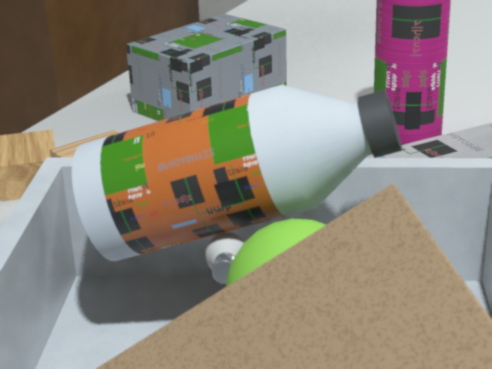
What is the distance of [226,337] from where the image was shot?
0.27 m

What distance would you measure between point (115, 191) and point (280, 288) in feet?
0.58

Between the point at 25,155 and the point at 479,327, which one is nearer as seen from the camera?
the point at 479,327

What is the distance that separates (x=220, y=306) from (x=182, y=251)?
25.5 cm

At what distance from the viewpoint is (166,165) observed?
42.7 centimetres

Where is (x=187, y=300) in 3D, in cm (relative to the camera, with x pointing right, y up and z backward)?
(-3.3, -6.6, -51.9)

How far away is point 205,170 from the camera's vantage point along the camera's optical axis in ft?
1.38

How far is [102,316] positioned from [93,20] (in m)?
1.73

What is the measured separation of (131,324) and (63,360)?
0.04 m

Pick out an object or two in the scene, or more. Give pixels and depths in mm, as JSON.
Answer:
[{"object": "block", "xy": [22, 161], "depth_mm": 639}, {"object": "box", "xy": [204, 65], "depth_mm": 726}]

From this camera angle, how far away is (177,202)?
428 mm

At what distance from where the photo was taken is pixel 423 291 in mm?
248

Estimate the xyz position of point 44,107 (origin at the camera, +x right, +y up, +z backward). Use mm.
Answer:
(-460, 177, -2108)

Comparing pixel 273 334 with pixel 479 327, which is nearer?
pixel 479 327

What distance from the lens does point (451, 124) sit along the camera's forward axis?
740 mm

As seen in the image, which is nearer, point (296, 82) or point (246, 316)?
point (246, 316)

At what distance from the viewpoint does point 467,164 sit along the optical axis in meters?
0.50

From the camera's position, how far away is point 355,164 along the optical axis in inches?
17.00
